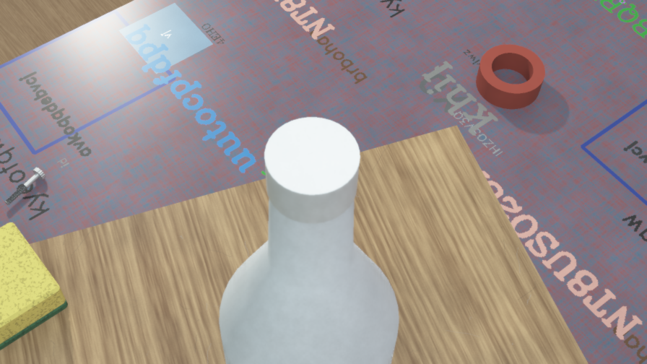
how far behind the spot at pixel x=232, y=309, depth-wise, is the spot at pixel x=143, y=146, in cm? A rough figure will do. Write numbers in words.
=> twenty-nine centimetres
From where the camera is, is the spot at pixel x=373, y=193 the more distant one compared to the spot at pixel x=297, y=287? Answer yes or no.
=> yes
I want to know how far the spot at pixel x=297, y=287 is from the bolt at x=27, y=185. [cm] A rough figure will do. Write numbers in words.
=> thirty-seven centimetres
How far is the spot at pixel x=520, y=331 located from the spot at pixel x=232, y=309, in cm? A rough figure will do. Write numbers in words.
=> twenty-eight centimetres
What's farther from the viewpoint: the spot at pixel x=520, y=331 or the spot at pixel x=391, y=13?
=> the spot at pixel x=391, y=13
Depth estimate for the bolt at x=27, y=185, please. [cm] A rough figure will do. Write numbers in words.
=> sixty-two centimetres
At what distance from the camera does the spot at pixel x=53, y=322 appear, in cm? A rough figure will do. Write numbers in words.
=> fifty-seven centimetres
